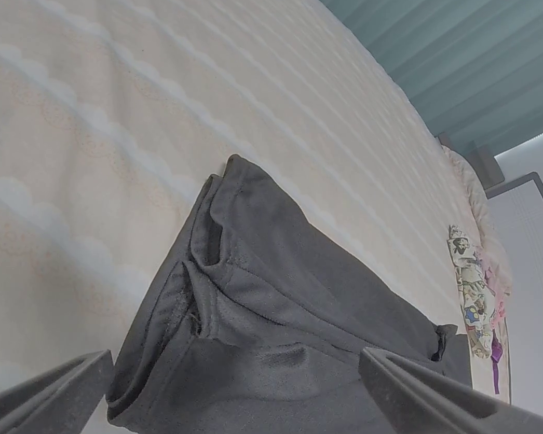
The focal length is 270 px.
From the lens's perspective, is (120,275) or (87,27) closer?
(120,275)

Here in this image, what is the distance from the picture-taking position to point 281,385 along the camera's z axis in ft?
0.545

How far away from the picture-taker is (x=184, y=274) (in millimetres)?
160

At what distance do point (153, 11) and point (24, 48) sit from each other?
0.531 feet

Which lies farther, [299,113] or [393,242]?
[393,242]

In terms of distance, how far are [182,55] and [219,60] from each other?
5.0 centimetres

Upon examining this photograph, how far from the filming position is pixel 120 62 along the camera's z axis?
187mm

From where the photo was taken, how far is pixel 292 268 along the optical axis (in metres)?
0.212

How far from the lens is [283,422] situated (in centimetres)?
15.8

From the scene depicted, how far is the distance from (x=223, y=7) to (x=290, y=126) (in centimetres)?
23.7

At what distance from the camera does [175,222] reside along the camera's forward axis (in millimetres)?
172

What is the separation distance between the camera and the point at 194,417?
124 mm

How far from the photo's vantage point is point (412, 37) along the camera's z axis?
1.221 metres

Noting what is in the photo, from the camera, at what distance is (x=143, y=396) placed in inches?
4.36

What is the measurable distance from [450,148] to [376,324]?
1.796 m

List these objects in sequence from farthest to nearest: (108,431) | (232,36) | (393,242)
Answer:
(393,242), (232,36), (108,431)

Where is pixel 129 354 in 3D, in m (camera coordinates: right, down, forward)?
(-0.074, 0.074, 0.120)

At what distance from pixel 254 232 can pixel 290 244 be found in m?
0.039

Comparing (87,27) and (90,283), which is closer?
(90,283)

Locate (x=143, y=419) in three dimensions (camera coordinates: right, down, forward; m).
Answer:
(-0.062, 0.104, 0.106)

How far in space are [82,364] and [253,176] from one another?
0.180 m

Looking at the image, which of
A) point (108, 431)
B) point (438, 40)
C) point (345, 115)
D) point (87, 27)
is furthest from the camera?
point (438, 40)

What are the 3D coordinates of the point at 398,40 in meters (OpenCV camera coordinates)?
(0.708, -0.945, 1.253)
